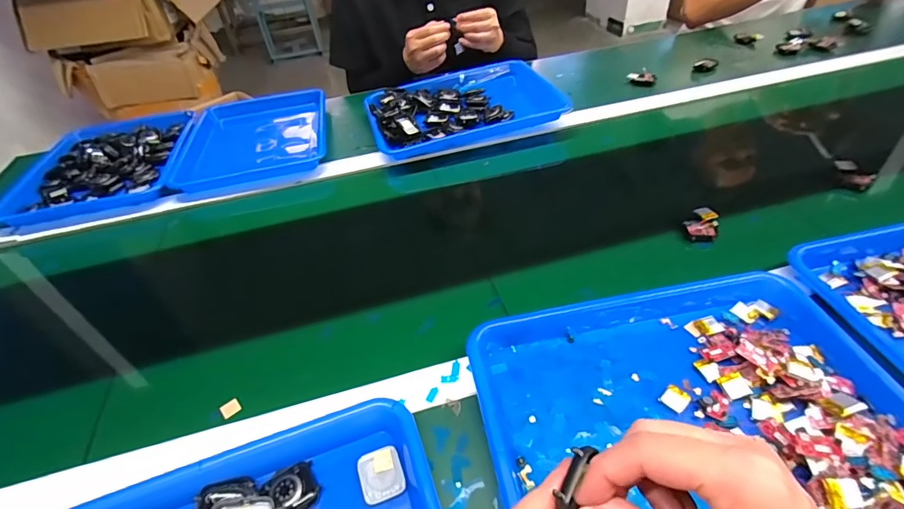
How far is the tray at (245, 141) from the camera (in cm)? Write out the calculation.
Edges: (167, 165), (326, 132)
True size ≈ 30.6 cm
Size in the image = √((326 - 167)² + (165 - 132)²) = 162 px
Focal length ≈ 440 px
Depth = focal length · true size / size in the image = 440 · 30.6 / 162 = 83.1 cm
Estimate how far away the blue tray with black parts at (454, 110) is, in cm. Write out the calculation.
Edges: (375, 143), (567, 96)
True size ≈ 36.9 cm
Size in the image = √((567 - 375)² + (143 - 96)²) = 198 px
Depth = focal length · true size / size in the image = 440 · 36.9 / 198 = 82.0 cm
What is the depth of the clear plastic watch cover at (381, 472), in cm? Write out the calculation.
Edges: (371, 451), (387, 500)
True size ≈ 4.1 cm
Size in the image = √((387 - 371)² + (500 - 451)²) = 52 px
Depth = focal length · true size / size in the image = 440 · 4.1 / 52 = 34.7 cm
